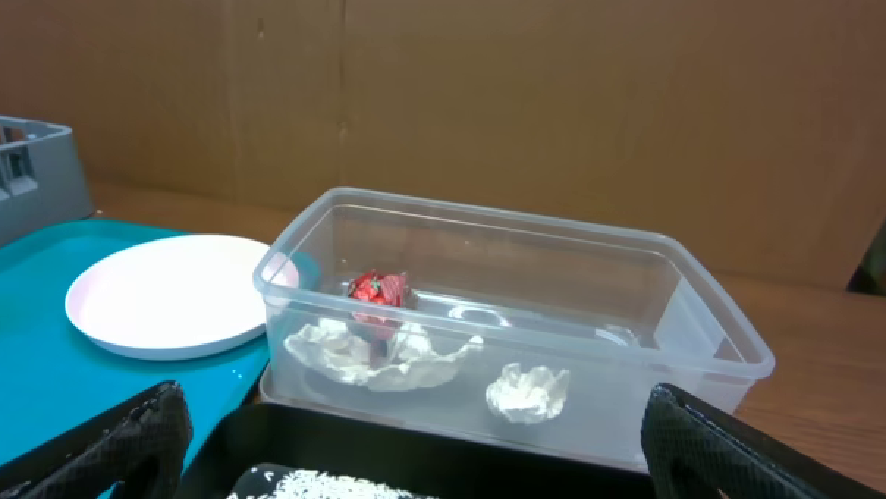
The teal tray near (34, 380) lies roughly 14.2 inches from the fingertips.
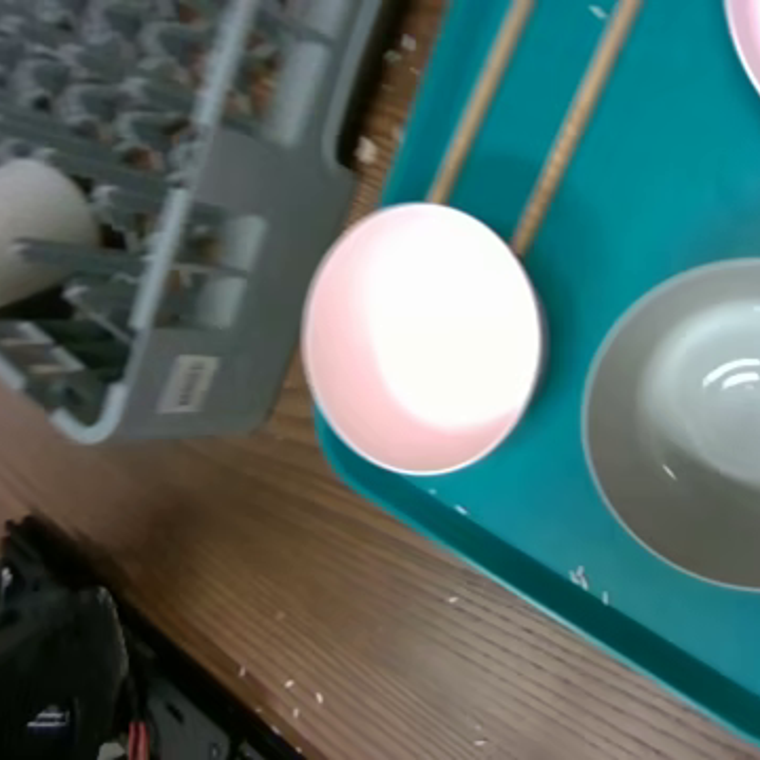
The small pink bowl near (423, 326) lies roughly 9.8 inches from the fingertips.
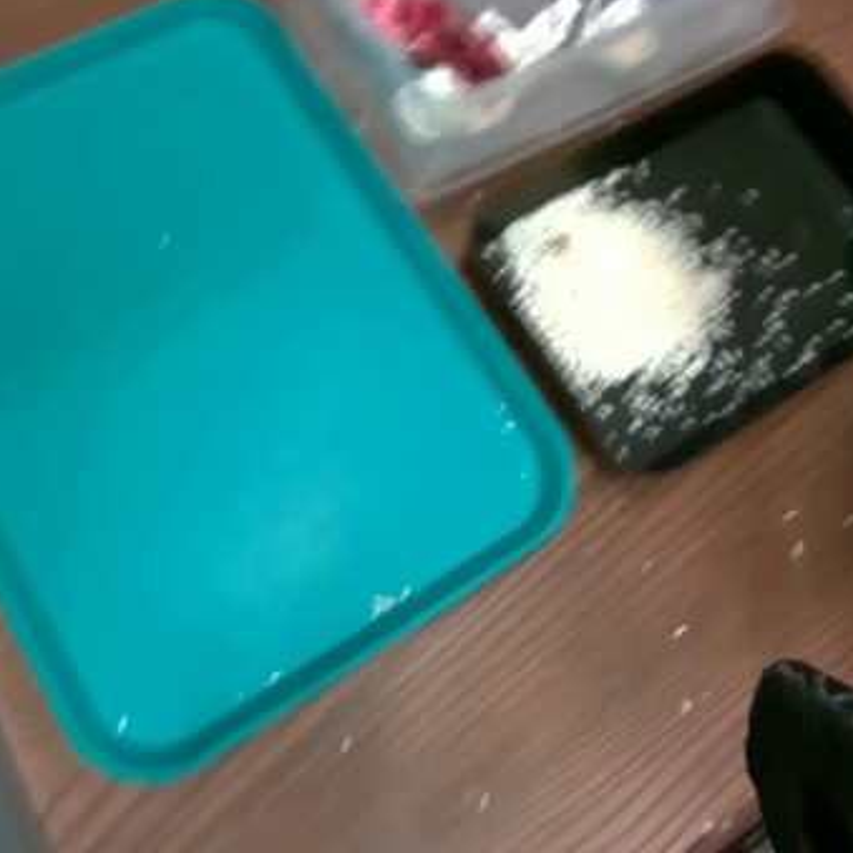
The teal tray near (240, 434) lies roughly 14.7 inches from the fingertips.
